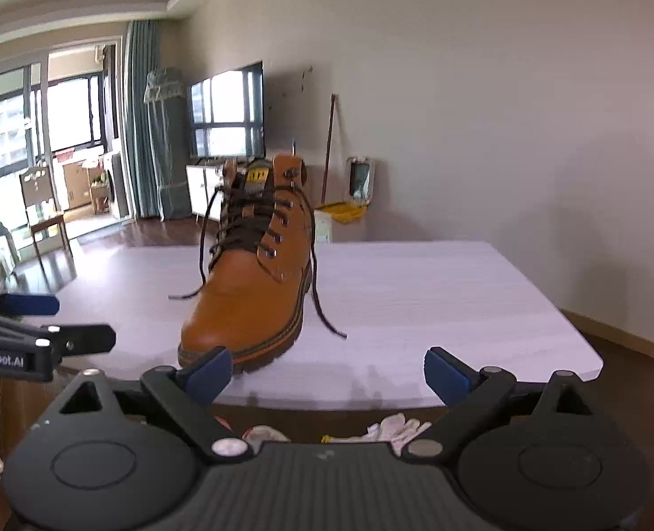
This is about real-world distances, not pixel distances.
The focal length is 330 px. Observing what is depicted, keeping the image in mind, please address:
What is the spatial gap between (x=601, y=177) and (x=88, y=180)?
5755 millimetres

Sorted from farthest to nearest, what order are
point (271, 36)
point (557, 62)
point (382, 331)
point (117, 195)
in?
point (117, 195), point (271, 36), point (557, 62), point (382, 331)

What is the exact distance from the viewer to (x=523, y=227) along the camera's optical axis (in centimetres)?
143.6

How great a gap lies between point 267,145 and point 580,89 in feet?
7.249

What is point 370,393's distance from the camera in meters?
0.265

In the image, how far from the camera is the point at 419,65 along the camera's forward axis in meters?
1.504

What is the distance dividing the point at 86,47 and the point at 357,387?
4.425 meters

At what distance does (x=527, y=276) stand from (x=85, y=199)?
5526 millimetres

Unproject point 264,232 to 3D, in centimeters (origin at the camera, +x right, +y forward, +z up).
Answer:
(-6.5, 34.1, 3.5)

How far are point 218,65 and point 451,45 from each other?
223.8 centimetres

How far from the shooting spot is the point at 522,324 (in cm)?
33.7

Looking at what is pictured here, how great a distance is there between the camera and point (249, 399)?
26.1 centimetres

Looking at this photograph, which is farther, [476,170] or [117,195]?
[117,195]

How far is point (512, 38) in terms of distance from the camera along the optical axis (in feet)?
3.636

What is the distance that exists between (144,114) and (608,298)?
4.247 meters

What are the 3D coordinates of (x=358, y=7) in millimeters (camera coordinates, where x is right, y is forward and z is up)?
(193, 1571, 1581)

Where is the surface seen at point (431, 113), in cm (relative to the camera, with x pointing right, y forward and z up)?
(55.0, 157.0, 81.2)

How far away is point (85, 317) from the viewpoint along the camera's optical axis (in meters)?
0.378

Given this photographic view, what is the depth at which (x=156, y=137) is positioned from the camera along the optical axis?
3009 mm

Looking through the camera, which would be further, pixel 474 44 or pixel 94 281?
pixel 474 44

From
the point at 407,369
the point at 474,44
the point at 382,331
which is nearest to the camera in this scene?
the point at 407,369

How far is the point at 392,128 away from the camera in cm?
175.8

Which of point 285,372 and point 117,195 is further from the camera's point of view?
point 117,195
